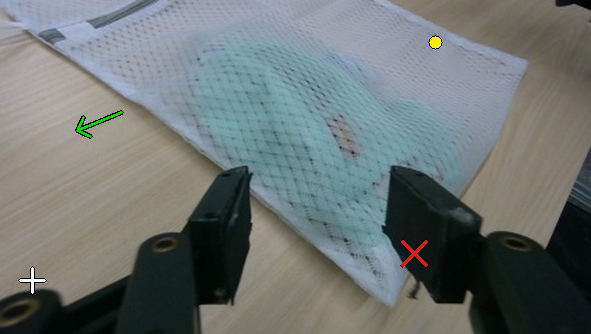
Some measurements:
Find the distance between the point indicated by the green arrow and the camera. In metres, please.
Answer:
It's about 0.196 m away.
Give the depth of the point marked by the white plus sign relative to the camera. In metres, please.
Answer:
The depth is 0.142 m.
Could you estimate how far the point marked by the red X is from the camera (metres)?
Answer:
The camera is 0.084 m from the point marked by the red X.
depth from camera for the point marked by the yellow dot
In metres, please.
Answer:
I'd say 0.318 m.
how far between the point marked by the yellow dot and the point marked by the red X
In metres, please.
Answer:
Approximately 0.303 m.
